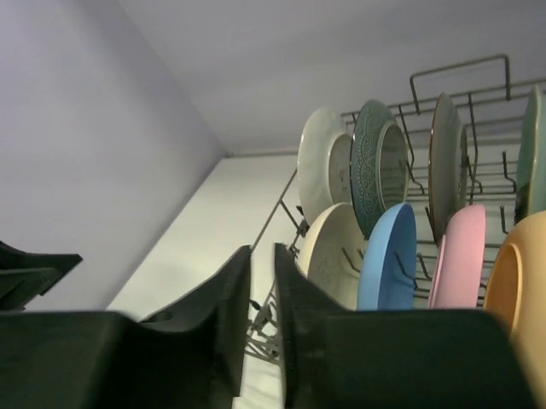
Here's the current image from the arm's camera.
(1) If this photo were placed immediately to the left of another photo, would the mint green plate at (531,159) be closer to the join than to this photo's outer edge?
A: no
B: yes
Solution: B: yes
(2) Someone sees this photo directly on a screen. Which half, right or left, should they look at to find the part of the blue-white floral round plate at (380,174)?
A: right
B: left
Solution: A: right
